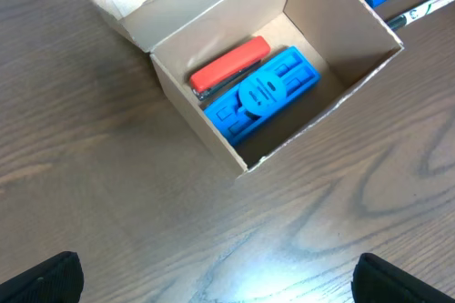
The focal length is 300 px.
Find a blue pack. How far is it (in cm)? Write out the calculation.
Location: (284, 77)
Opposite edges: (249, 77), (276, 112)
Span in the image = √((276 − 249)² + (112 − 77)²) = 44 px
True span ≈ 5.1 cm
Depth = focal length × true span ÷ span in the image = 300 × 5.1 ÷ 44 = 34.8 cm
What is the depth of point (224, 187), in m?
0.345
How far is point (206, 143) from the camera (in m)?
0.343
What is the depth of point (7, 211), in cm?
33.4
